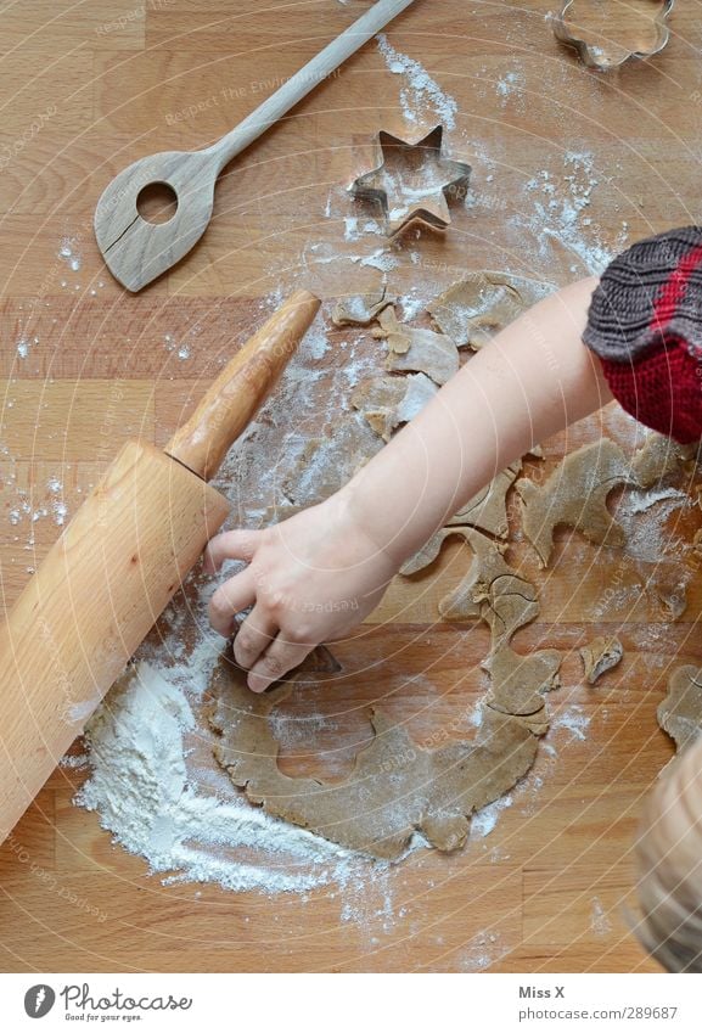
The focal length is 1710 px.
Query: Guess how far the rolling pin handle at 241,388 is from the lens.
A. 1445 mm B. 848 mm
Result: B. 848 mm
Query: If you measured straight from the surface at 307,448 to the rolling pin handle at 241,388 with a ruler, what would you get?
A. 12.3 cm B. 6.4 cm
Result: B. 6.4 cm
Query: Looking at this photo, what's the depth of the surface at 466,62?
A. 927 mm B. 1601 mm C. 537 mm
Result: A. 927 mm
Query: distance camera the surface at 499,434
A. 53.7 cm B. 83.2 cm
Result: B. 83.2 cm
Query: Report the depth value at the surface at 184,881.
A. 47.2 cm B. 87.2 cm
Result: B. 87.2 cm
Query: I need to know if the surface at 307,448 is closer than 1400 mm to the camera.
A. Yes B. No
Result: A. Yes
